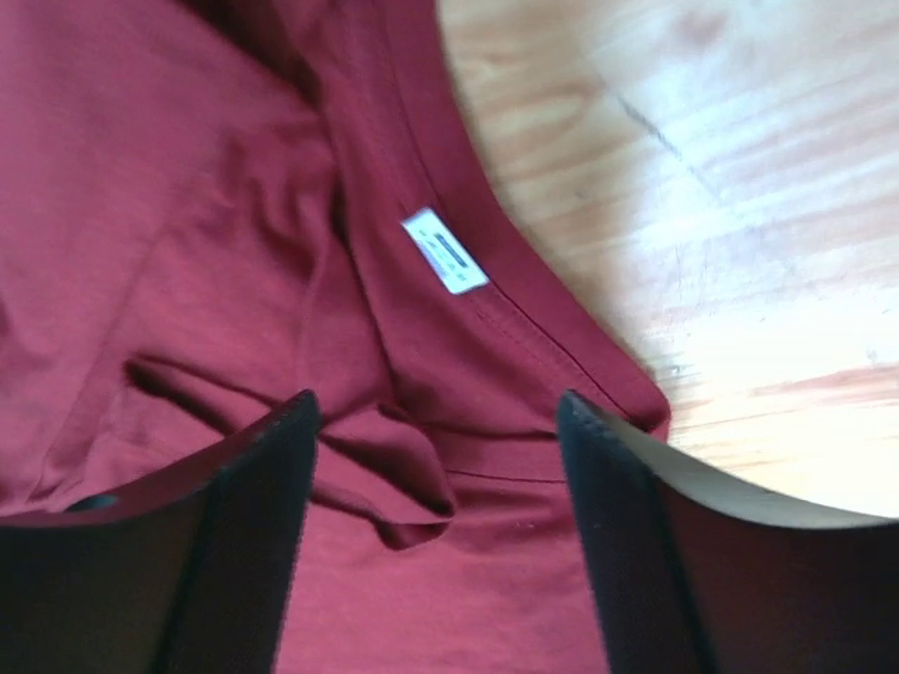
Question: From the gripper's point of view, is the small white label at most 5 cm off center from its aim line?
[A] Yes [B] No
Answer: A

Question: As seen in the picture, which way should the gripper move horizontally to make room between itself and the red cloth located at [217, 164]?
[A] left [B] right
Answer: B

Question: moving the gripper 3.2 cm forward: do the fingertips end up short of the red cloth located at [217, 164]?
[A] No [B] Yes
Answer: B

